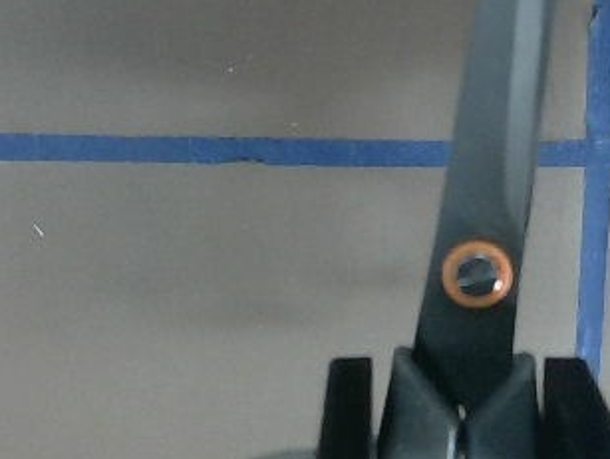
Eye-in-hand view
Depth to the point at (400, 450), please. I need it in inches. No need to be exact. 6 in
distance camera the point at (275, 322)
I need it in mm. 356 mm
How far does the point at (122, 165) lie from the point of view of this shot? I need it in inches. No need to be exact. 13 in
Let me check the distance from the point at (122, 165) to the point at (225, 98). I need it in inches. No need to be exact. 2 in
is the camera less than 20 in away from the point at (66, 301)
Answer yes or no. yes
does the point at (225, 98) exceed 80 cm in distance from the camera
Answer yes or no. no
